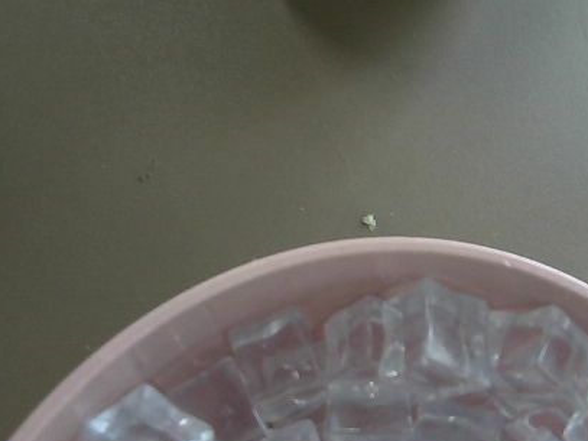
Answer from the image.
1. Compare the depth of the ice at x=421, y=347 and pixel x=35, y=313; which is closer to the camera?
The ice at x=421, y=347.
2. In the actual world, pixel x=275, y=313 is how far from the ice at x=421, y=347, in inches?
Roughly 1.5 inches.
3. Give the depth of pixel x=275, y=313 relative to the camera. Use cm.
Roughly 17.1 centimetres.
